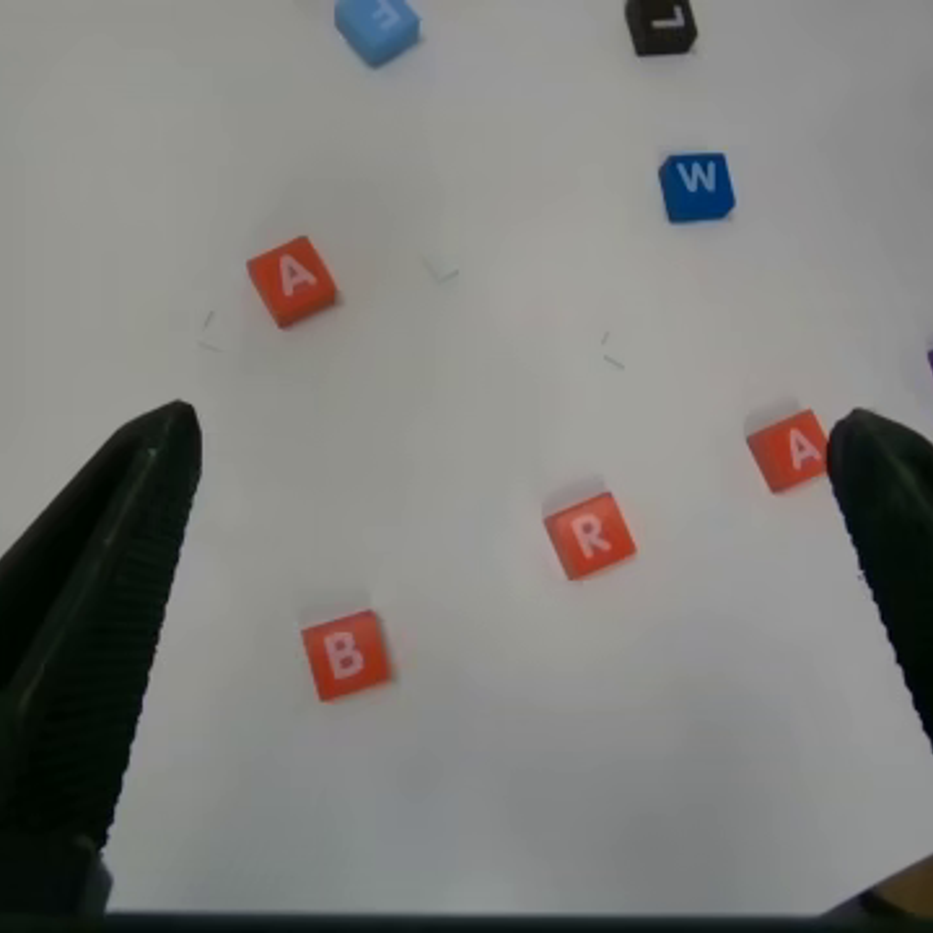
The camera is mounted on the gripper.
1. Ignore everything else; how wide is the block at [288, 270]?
2.9cm
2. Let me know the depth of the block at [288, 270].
36.6cm
